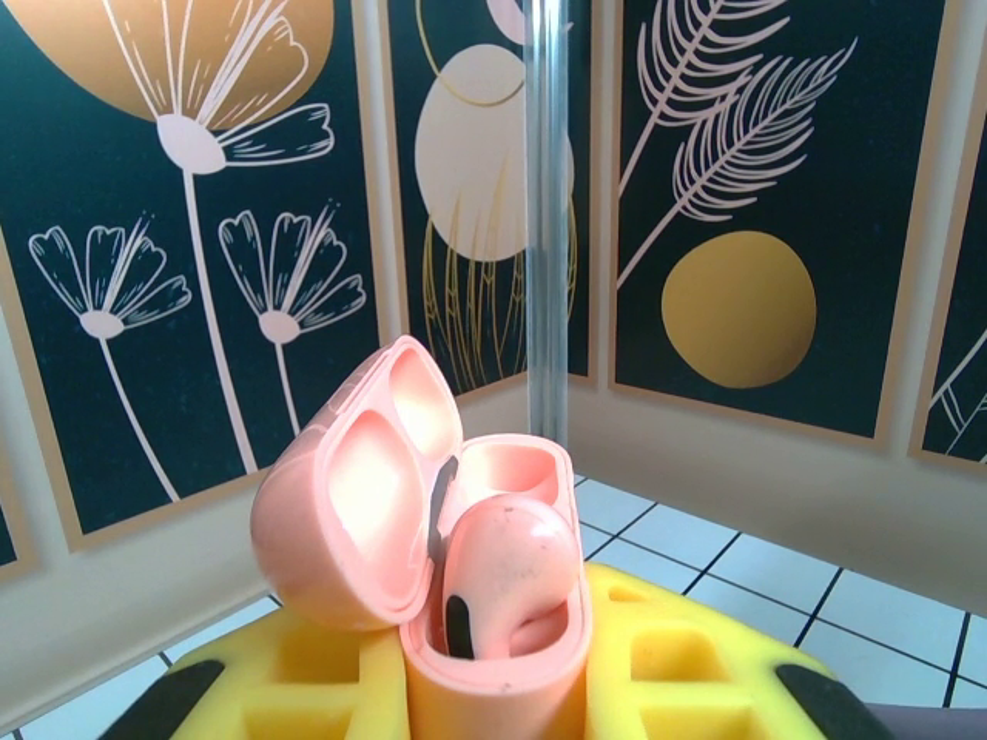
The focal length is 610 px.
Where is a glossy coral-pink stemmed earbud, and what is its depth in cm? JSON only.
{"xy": [512, 554], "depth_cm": 6.5}
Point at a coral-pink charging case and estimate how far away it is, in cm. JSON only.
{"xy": [310, 509], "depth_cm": 5.7}
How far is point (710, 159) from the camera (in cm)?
66.7
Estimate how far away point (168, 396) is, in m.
0.52
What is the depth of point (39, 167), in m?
0.42
